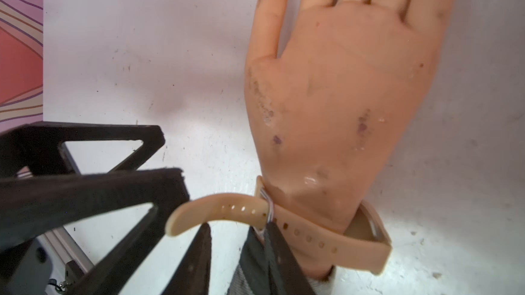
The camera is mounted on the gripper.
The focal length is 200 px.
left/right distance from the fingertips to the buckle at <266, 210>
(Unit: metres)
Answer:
It's 0.011 metres right.
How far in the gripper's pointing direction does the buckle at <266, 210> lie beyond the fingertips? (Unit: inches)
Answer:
Approx. 0.2 inches.
